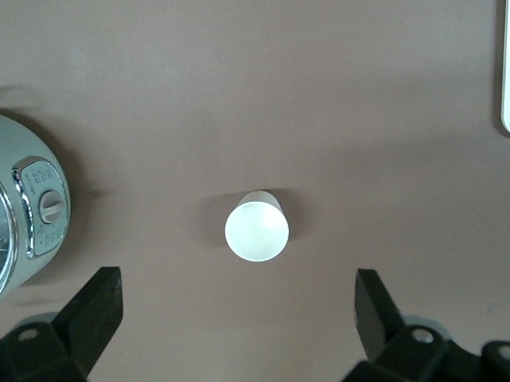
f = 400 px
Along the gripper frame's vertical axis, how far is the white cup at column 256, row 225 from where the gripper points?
Down by 0.067 m.
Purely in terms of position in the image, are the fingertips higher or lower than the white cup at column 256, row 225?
Lower.
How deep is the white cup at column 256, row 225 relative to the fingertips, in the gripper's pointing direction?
Approximately 0.307 m.
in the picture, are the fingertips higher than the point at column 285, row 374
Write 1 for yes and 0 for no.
1.
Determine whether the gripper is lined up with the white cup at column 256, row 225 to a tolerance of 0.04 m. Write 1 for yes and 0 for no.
0
